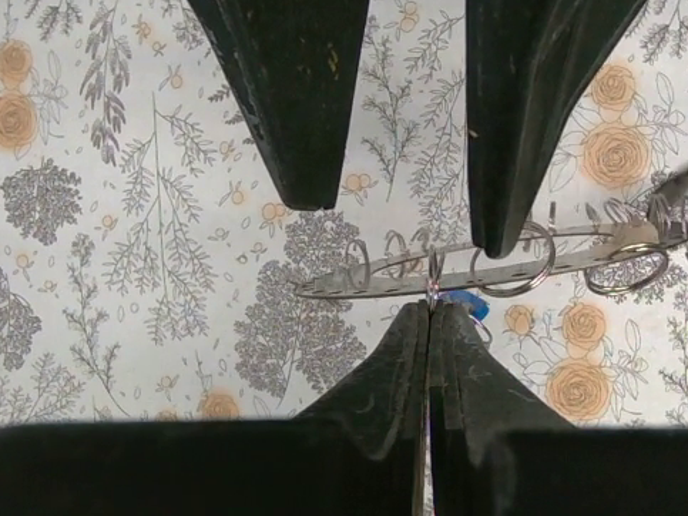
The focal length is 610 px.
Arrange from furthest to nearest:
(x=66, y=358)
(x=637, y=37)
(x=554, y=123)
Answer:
(x=66, y=358), (x=637, y=37), (x=554, y=123)

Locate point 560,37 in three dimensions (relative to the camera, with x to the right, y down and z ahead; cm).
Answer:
(3.1, -3.2, 8.4)

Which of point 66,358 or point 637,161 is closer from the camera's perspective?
point 637,161

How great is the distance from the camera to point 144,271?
0.446m

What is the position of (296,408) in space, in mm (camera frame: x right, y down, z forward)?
(-29, 100, 421)

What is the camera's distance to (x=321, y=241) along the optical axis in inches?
16.05

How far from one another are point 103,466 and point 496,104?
69 mm

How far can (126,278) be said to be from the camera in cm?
45.0

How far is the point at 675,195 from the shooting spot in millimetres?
340

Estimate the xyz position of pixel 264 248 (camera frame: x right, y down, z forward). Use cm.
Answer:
(-5.1, -0.6, 41.9)

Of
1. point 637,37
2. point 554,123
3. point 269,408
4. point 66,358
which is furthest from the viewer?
point 66,358

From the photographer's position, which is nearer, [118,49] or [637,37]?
[637,37]

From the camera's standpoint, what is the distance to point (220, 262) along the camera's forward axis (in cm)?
42.9

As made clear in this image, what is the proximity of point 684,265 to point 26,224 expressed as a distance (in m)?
0.444

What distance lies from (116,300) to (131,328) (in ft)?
0.074

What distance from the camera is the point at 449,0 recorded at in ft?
1.220

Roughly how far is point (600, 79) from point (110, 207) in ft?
1.103

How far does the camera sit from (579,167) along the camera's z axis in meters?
0.356

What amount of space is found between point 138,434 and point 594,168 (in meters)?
0.363

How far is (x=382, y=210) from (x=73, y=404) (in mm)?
262

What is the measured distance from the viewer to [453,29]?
372 millimetres

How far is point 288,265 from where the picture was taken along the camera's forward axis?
1.363 feet

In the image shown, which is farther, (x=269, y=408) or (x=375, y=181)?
(x=269, y=408)
